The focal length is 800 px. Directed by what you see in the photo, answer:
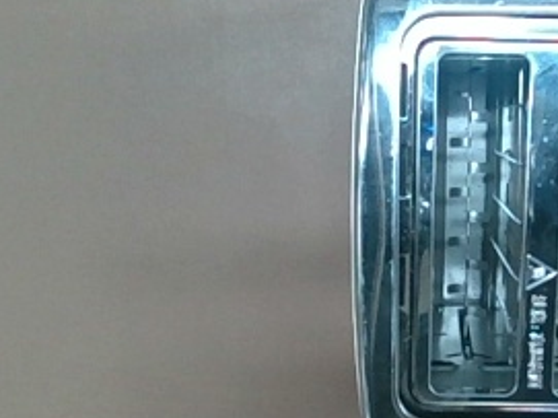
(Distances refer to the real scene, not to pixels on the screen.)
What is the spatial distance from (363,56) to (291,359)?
262 mm

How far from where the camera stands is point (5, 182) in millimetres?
542

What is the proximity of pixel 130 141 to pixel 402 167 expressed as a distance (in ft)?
0.83

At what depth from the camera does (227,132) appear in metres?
0.51

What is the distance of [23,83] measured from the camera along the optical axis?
532 millimetres

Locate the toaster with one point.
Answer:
(546,285)

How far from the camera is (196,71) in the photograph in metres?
0.51

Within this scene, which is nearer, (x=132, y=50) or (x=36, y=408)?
(x=132, y=50)

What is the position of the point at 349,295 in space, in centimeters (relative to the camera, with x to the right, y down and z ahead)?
(4.6, 5.6, 51.1)

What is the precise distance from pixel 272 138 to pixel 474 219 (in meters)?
0.16

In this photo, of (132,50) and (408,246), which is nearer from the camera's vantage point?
(408,246)

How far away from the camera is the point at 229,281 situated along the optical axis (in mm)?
524

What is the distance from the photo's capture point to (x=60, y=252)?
54.2cm

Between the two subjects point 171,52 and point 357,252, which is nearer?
point 357,252

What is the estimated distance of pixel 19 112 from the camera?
534 millimetres

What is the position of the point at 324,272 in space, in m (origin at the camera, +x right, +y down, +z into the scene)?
(0.030, 0.041, 0.513)

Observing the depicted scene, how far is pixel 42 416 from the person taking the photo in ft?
1.83
